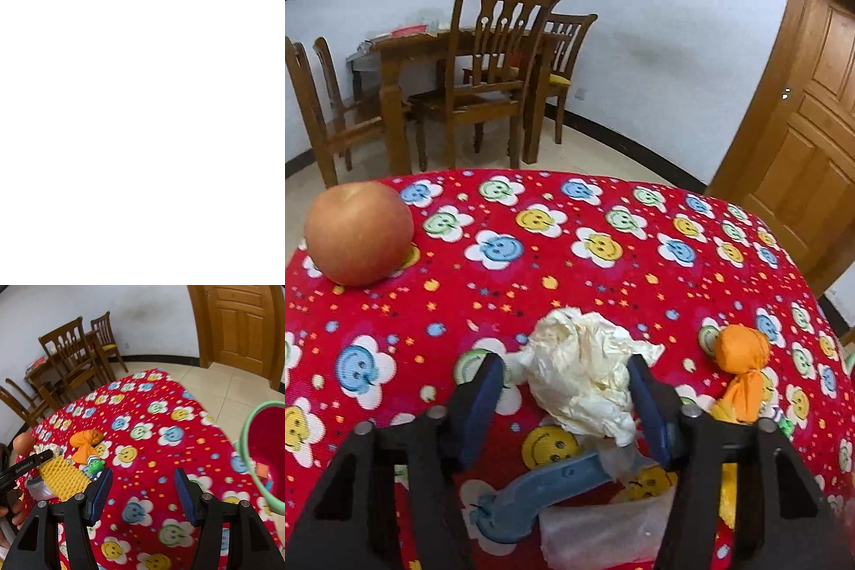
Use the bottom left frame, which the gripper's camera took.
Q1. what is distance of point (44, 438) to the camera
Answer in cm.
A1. 30.6cm

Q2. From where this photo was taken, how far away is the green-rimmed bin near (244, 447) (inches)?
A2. 7.4in

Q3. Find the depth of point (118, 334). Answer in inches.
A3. 68.5in

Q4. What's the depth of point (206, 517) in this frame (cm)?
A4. 5.5cm

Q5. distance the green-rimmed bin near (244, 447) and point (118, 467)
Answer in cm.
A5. 21.4cm

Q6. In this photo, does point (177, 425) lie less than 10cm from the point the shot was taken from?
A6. no

